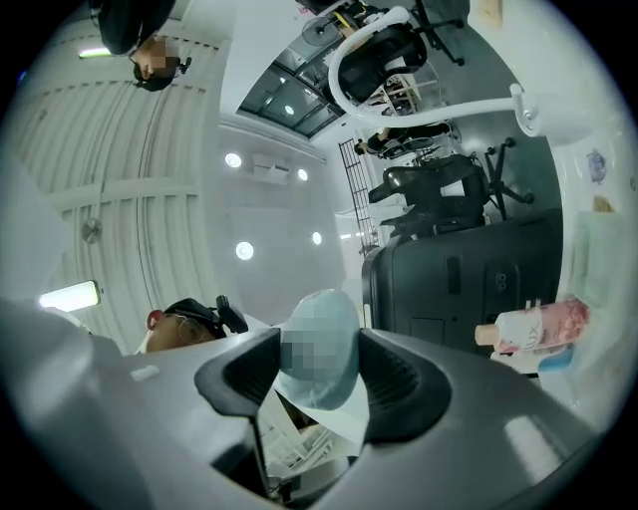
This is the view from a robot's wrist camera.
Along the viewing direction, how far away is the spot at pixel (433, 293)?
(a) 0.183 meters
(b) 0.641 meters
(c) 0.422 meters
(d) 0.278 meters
(c)

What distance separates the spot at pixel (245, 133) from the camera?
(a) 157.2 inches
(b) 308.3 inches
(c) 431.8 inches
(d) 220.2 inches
(a)

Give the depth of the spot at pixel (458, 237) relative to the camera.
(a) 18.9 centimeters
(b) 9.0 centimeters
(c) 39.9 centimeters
(c)

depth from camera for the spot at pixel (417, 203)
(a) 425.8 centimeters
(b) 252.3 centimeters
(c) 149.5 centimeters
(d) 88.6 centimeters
(d)

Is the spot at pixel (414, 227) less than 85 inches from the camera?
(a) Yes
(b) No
(a)

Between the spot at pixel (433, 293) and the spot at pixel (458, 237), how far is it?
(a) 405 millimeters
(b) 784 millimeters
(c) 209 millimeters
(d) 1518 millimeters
(c)

